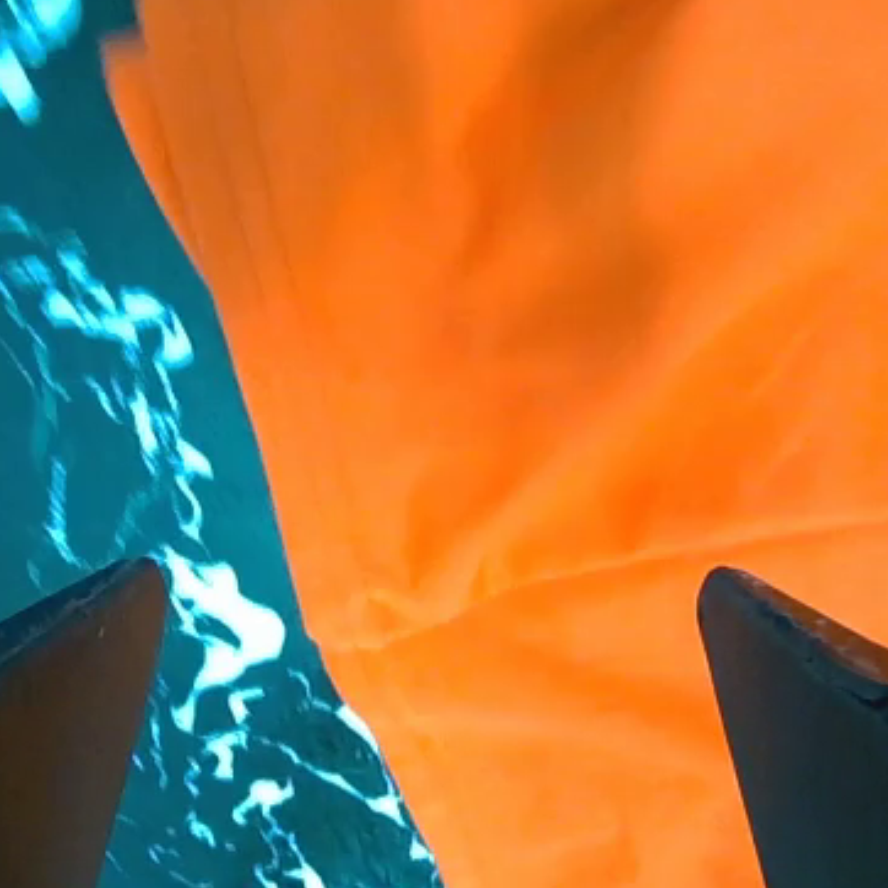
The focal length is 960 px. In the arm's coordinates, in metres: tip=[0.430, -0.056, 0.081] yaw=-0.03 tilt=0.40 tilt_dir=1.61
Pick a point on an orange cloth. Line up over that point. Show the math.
Orange cloth: at (702, 217)
Spot straight below the gripper: (441, 430)
Gap right in the picture ~ 0.049 m
Gap up in the picture ~ 0.044 m
Picture right, in the arm's axes = (cos(yaw), sin(yaw)) = (cos(-0.03), sin(-0.03)) = (1.000, -0.030)
Picture up, in the arm's axes = (-sin(yaw), cos(yaw)) = (0.030, 1.000)
Move = gap right * picture right + gap up * picture up = 0.049 * (1.000, -0.030) + 0.044 * (0.030, 1.000) = (0.050, 0.043) m
Goal = tip + move = (0.430, -0.056) + (0.050, 0.043) = (0.480, -0.013) m
Length of the move = sqrt(0.050**2 + 0.043**2) = 0.066 m
Lined up before moving (within 0.02 m)? 0.066 >= 0.02, so no
